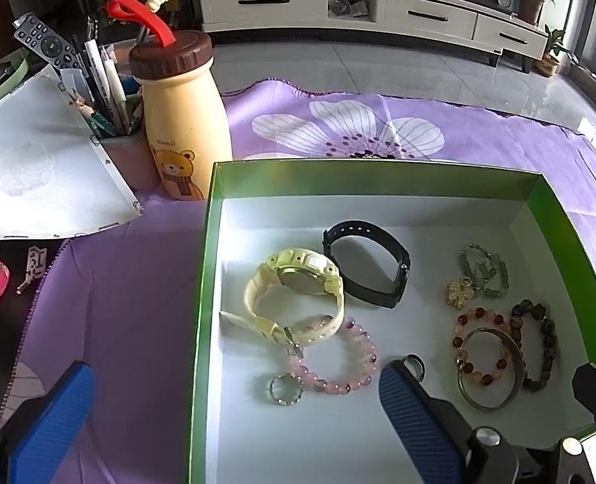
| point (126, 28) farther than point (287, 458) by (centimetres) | 108.6 |
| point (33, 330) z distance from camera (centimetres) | 20.8 |
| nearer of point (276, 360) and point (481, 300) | point (276, 360) |
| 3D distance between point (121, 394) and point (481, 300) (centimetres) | 27.7 |
